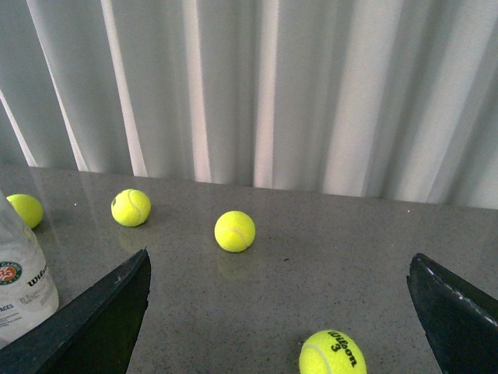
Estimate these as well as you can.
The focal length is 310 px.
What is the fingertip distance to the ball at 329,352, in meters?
0.248
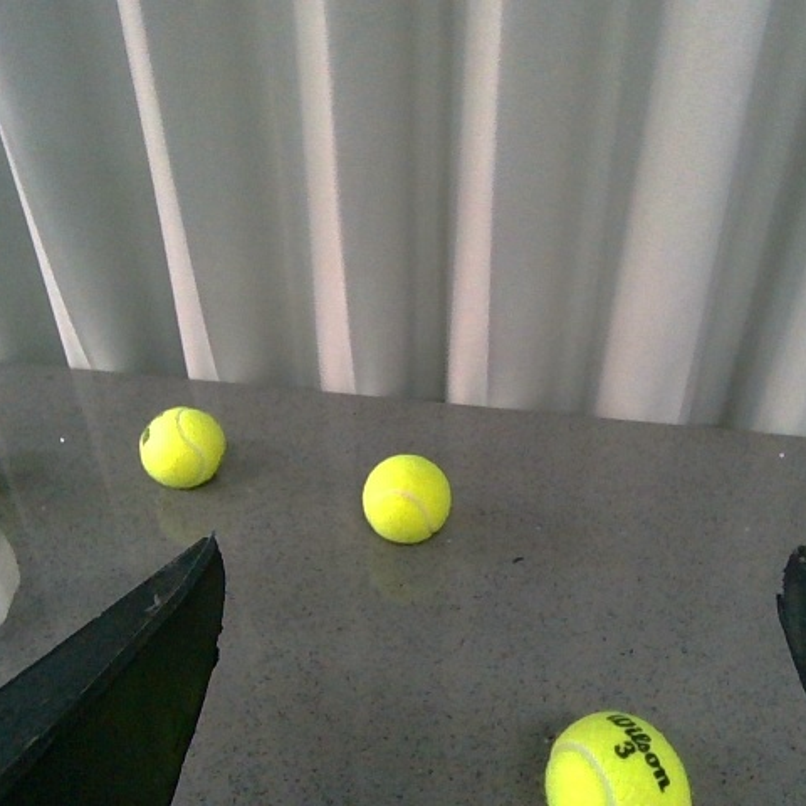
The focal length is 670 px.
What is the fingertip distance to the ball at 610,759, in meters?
0.248
